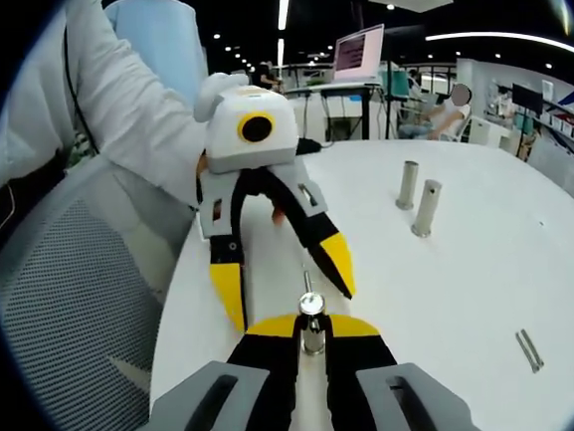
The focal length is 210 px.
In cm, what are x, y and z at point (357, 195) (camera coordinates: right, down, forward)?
(10.4, -3.0, 29.8)

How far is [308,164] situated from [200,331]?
0.360m

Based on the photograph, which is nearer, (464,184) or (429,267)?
(429,267)

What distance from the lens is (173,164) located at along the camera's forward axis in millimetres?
215

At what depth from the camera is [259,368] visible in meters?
0.057

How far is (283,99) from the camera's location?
0.136 meters

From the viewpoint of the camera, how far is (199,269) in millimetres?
208

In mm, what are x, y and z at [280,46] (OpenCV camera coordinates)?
(-299, -4272, 4045)

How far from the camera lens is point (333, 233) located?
155 mm

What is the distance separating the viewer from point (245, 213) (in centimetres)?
29.3

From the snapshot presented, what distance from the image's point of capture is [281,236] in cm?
24.1

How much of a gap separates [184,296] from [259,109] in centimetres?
17.7

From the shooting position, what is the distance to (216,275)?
137 millimetres

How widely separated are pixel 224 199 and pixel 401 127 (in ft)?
7.573

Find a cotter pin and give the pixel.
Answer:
[307, 282]

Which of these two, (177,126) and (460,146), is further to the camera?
(460,146)

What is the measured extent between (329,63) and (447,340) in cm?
595.9

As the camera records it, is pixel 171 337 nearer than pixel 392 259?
Yes
